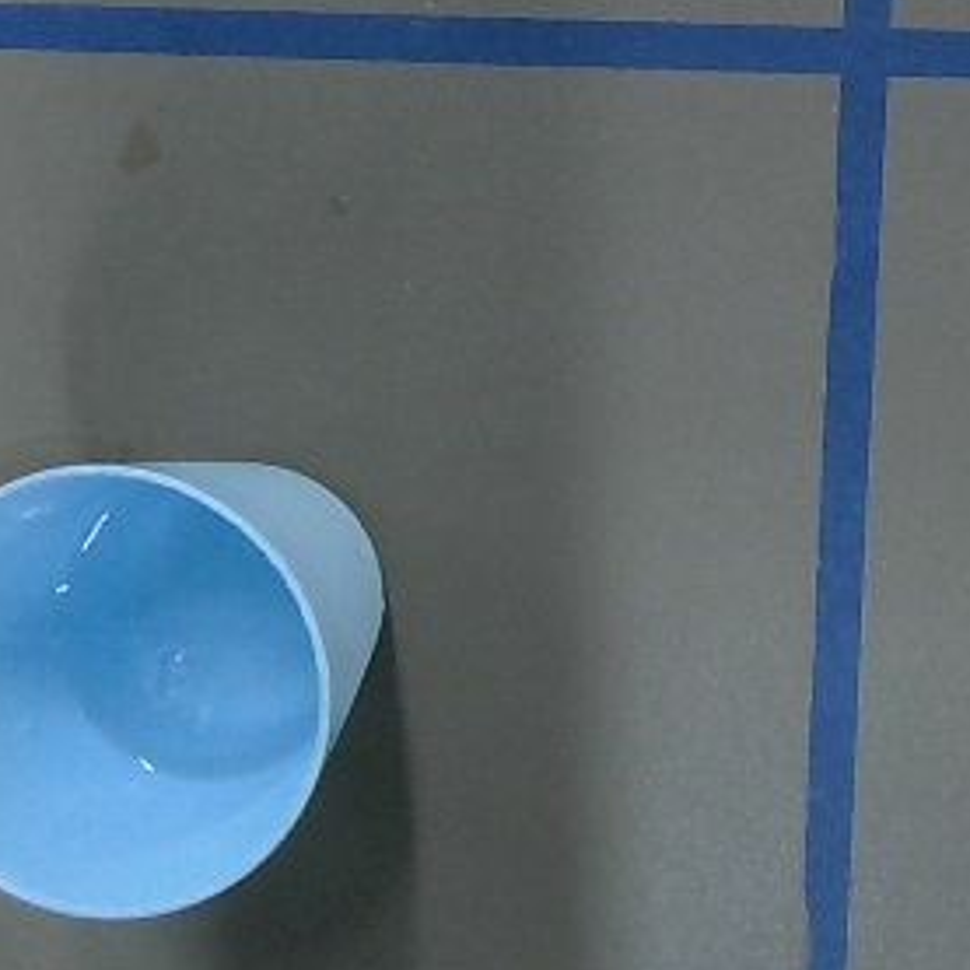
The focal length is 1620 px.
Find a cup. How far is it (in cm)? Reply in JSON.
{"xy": [127, 649], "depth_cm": 34.2}
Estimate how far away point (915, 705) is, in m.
0.345
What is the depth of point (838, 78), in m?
0.340
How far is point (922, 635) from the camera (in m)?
0.345
